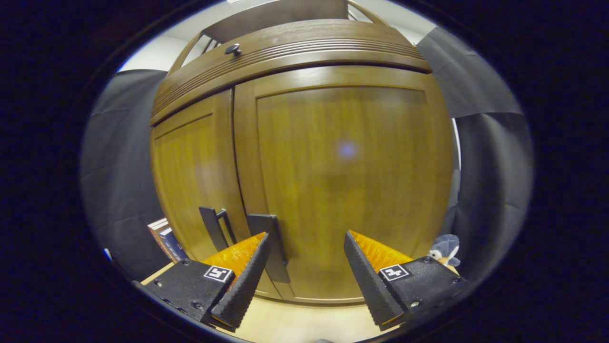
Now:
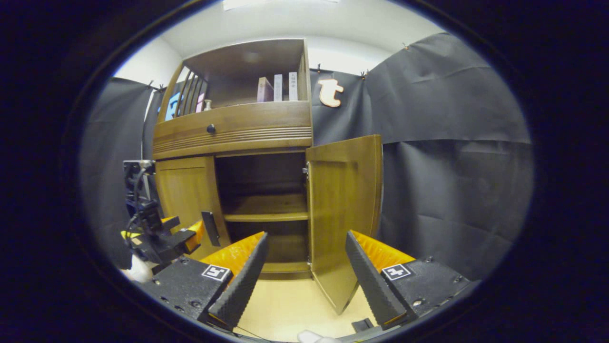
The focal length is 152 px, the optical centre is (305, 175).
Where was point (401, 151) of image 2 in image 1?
[481, 126]
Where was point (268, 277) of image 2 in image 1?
[320, 302]
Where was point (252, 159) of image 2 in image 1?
hidden
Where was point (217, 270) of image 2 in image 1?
on the gripper
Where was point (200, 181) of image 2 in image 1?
[205, 143]
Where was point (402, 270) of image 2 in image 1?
on the gripper
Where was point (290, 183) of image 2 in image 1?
hidden
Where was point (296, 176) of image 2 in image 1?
hidden
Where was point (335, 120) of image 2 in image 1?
hidden
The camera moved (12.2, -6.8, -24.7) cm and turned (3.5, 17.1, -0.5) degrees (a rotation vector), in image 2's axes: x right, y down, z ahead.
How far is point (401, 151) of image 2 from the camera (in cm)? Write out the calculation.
In image 1: (481, 126)
Lens distortion: too large to triangulate
Estimated depth ≈ 74.7 cm
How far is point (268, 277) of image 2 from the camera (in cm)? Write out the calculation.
In image 1: (320, 302)
Lens distortion: too large to triangulate
Estimated depth ≈ 51.1 cm
